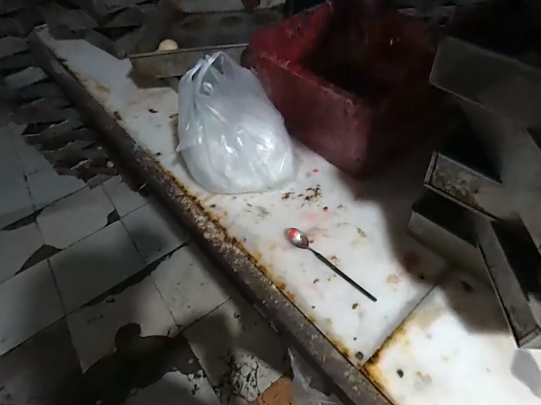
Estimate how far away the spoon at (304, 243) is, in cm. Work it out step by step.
Opposite edges: (285, 229), (375, 297)
Real size parallel to the image plane: about 18.6 cm
Size in the image = sqrt((375 - 285)^2 + (297 - 229)^2) = 113 px
Focal length: about 340 px
Depth = focal length * real size / size in the image = 340 * 18.6 / 113 = 56.0 cm
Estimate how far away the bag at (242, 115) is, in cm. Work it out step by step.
Opposite edges: (223, 51), (223, 194)
Real size parallel to the image plane: about 26.8 cm
Size in the image = 194 - 51 = 143 px
Depth = focal length * real size / size in the image = 340 * 26.8 / 143 = 63.7 cm
